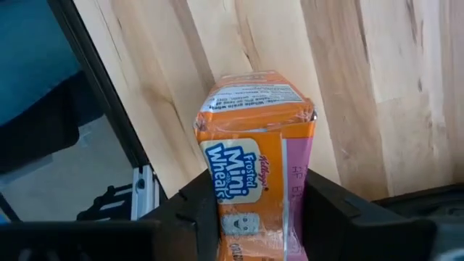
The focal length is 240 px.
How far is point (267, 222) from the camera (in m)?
0.085
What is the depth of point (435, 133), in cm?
21.2
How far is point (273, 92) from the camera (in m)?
0.088
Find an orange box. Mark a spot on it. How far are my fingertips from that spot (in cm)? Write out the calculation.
Where the fingertips would meet: at (260, 170), depth ≈ 10.9 cm
Orange box: at (255, 123), depth ≈ 7.4 cm
Forward = object depth - fingertip depth = 7.4 - 10.9 = -3.5 cm
Right of the fingertips ≈ -0.5 cm
Down from the fingertips ≈ -2.1 cm
Total distance = √(forward² + right² + down²) = √((-3.5)² + (-0.5)² + (-2.1)²) = 4.1 cm
